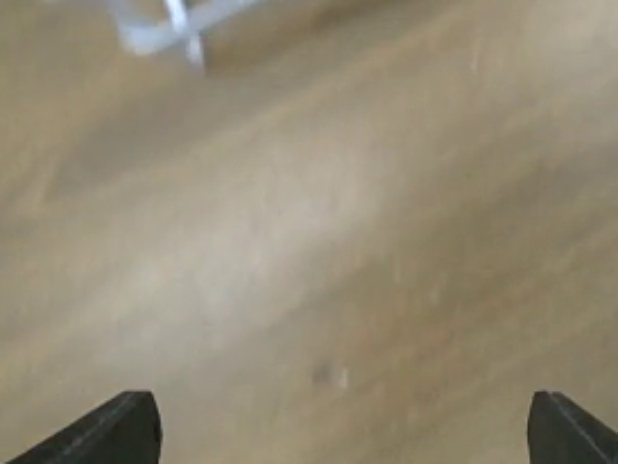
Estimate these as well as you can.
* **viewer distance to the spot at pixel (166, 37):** 26.8 cm
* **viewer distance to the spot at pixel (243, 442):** 27.0 cm
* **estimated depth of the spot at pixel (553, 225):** 25.6 cm
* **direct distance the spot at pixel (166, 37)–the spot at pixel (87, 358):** 9.9 cm
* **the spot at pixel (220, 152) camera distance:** 26.8 cm
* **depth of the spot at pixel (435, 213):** 26.0 cm
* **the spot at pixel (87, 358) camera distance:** 27.5 cm
